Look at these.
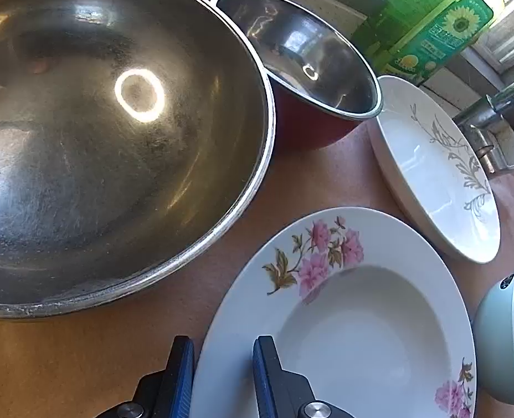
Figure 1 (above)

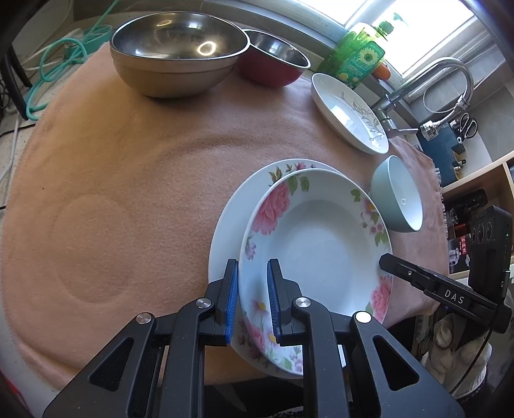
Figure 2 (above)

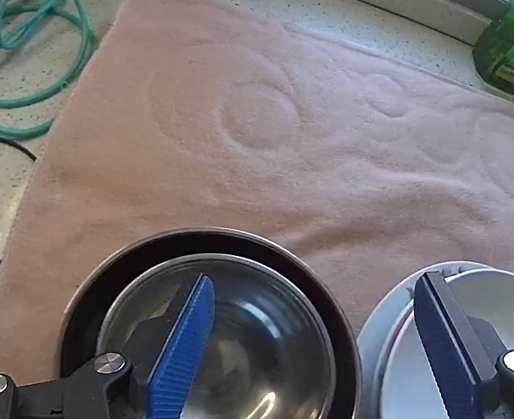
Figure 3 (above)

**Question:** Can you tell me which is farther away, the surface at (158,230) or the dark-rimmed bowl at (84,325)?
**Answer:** the surface at (158,230)

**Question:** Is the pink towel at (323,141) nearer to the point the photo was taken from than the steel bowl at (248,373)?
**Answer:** no

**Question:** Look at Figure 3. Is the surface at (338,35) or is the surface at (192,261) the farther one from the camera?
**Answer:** the surface at (338,35)

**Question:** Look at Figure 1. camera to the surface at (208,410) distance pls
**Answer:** about 100 mm

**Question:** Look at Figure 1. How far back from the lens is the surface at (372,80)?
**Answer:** about 195 mm

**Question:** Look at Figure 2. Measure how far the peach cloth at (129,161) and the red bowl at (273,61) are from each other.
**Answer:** about 189 mm

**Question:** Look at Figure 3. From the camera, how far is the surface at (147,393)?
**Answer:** about 76 mm

